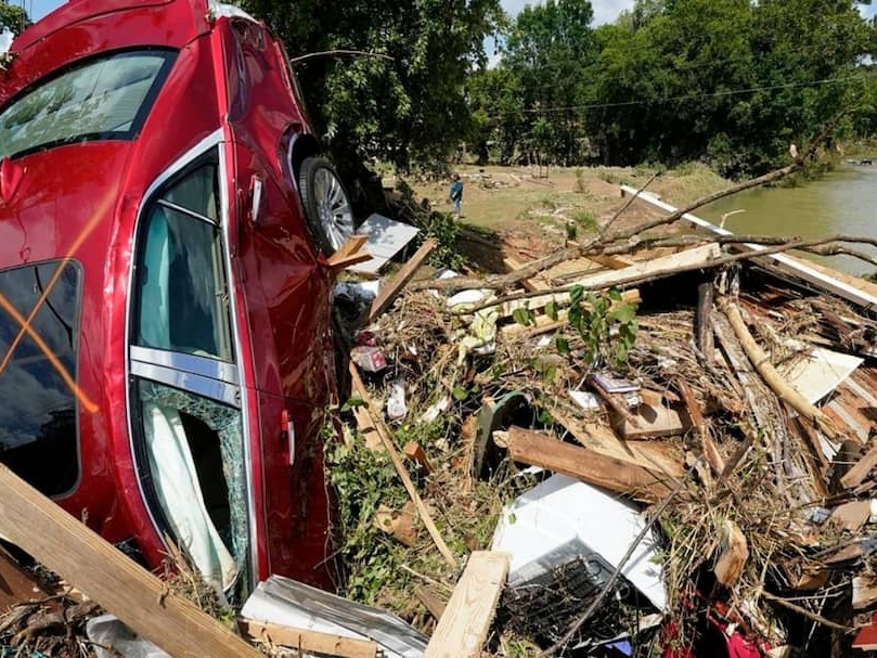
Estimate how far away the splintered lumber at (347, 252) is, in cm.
347.7
